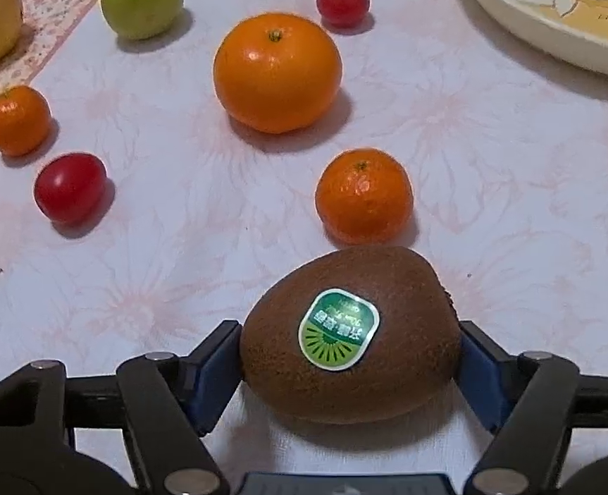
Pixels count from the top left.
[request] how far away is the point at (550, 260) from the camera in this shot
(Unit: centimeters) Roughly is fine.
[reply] 19 centimeters.
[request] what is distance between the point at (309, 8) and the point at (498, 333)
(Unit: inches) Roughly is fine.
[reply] 9 inches.
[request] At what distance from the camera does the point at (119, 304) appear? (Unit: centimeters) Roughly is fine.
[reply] 19 centimeters.
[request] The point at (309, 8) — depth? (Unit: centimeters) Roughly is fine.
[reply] 30 centimeters.
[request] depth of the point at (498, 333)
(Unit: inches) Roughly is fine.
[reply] 7 inches.
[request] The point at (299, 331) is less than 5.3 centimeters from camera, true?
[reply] No.
